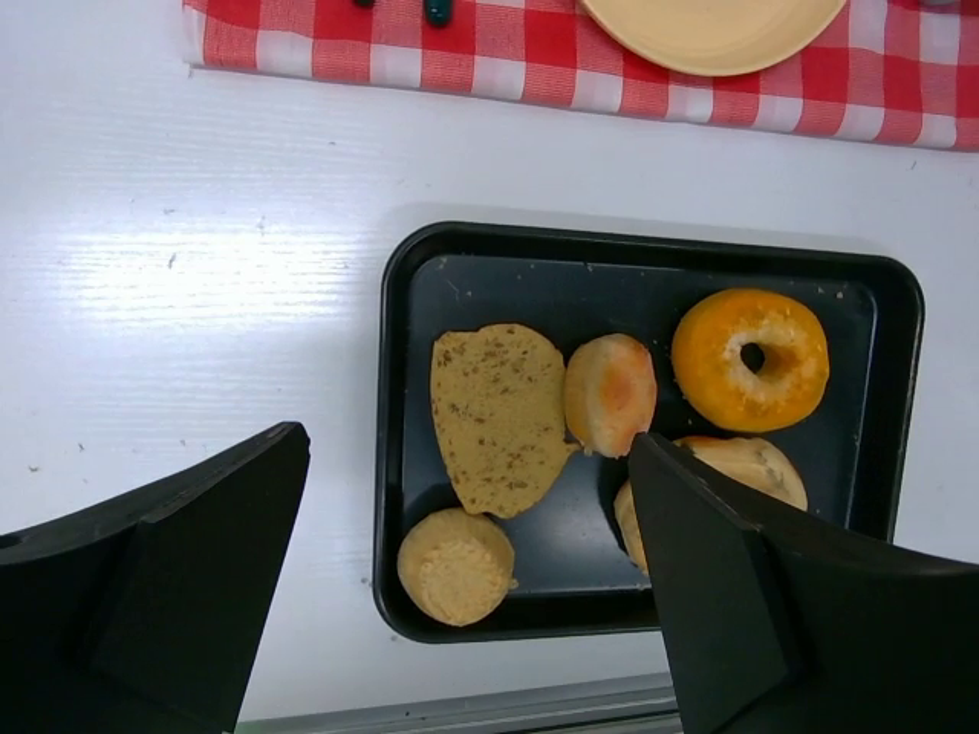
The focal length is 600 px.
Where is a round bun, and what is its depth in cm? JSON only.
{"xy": [609, 381], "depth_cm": 31.5}
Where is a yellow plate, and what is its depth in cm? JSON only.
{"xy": [695, 37], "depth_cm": 33.7}
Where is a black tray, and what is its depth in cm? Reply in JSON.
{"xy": [578, 286], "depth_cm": 35.8}
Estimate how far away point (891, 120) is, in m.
0.37
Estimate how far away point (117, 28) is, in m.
0.29
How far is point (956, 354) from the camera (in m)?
0.42
